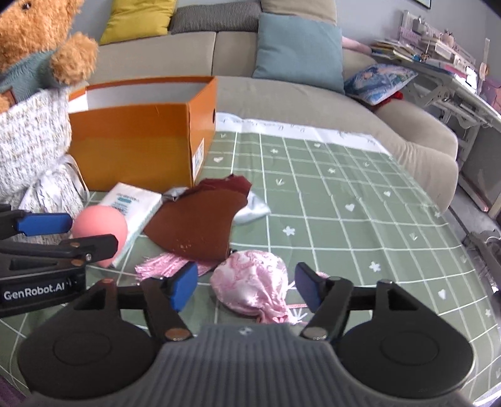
Please determine how far apart the pink patterned satin pouch at (251,281) and the green checked cloth at (348,213) are. Round it. Reply in plain English.
Around 18 cm, point to point.
For a two-finger grasp, how wide is the pink patterned satin pouch at (251,281)? Round it. Reply in plain English.
Something like 6 cm.
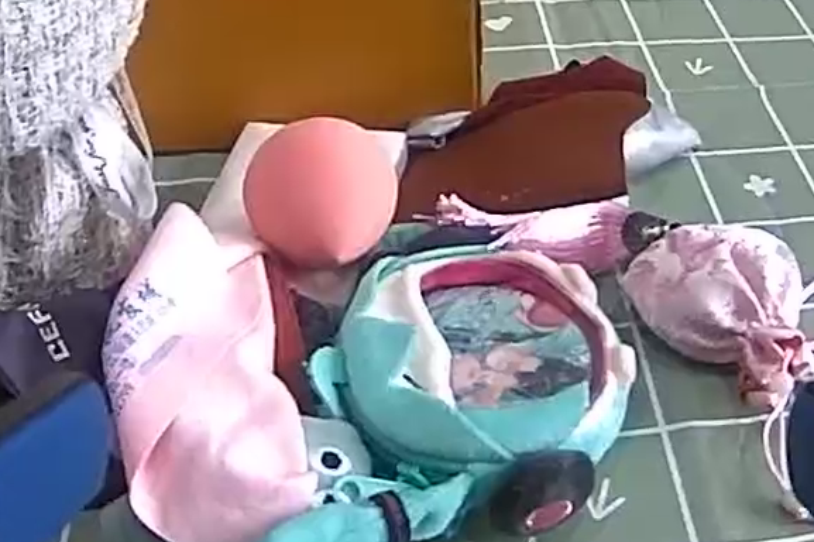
Please determine how far apart the pink ball at (320,182) and the pink cloth at (202,411) are. Round it. Reply in plain English.
Around 10 cm, point to point.
For a two-finger grasp, how wide is the pink ball at (320,182)? Round it. Reply in plain English.
Something like 5 cm.
